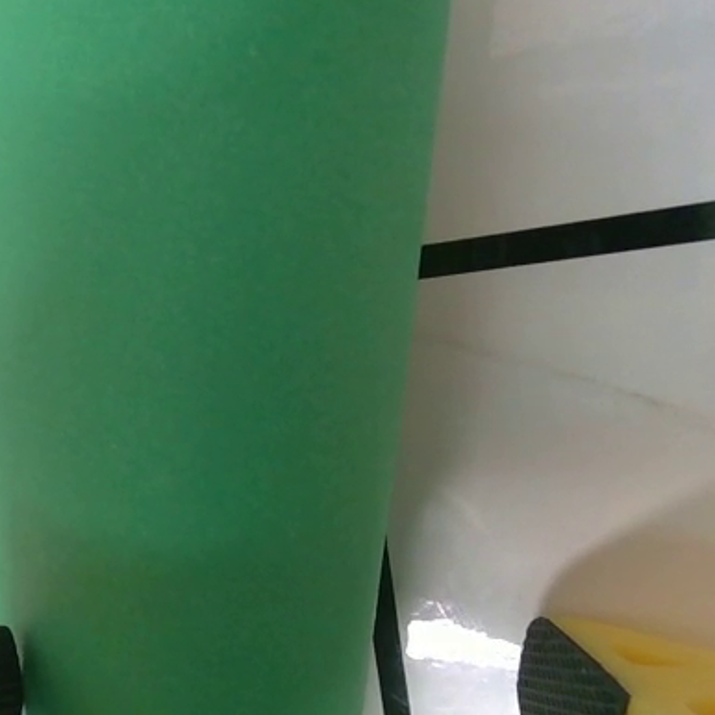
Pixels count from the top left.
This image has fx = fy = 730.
- Is the green paper @ column 165, row 141 positioned less than 1.5 inches from the arm's fingertips?
- no
